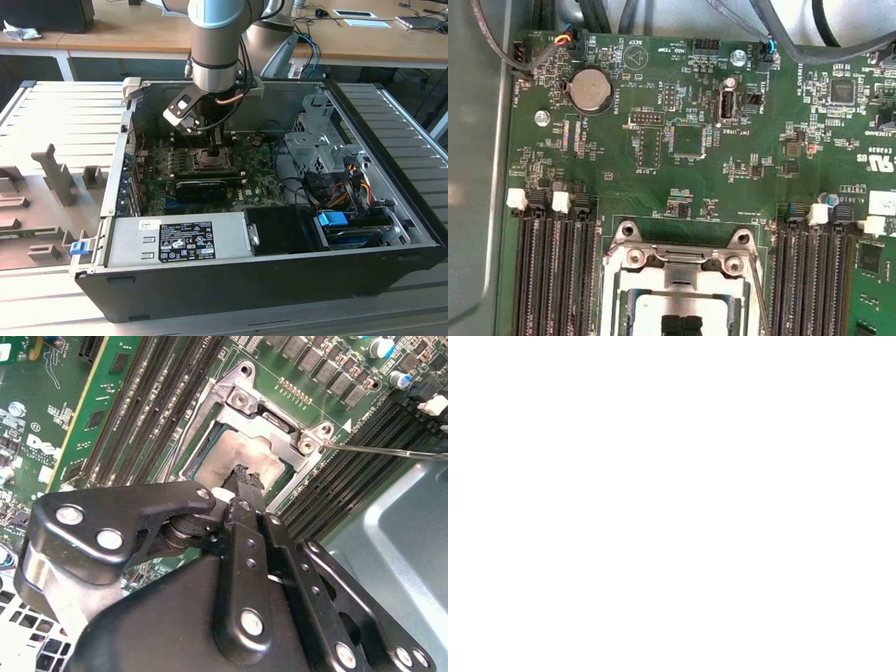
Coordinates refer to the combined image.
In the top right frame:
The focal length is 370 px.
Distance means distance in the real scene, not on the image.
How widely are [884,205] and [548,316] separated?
0.564 ft

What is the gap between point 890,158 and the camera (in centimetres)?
18.1

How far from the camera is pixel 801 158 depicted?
0.592 feet

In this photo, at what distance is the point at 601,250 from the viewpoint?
0.176 m

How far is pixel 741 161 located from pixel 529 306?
126mm

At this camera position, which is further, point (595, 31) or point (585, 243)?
point (595, 31)

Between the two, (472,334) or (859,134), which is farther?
(859,134)

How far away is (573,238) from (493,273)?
42 millimetres

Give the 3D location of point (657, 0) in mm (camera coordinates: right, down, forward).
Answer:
(-8, -90, 202)

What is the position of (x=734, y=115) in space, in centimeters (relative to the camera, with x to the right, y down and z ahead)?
(3.0, -2.5, 18.2)

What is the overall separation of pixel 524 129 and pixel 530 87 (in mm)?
22

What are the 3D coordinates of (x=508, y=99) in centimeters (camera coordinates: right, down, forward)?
(-8.1, -3.4, 18.1)

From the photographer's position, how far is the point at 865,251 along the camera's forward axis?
0.160 metres

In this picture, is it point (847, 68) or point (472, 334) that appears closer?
point (472, 334)

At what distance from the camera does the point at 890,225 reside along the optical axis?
7.01 inches

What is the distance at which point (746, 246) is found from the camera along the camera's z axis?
6.89 inches

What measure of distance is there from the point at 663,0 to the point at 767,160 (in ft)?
0.338

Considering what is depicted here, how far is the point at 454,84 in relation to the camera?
14.1 cm

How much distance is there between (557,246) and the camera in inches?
6.84

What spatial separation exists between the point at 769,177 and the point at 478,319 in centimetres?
15.2

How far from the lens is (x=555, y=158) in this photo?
18.0 centimetres
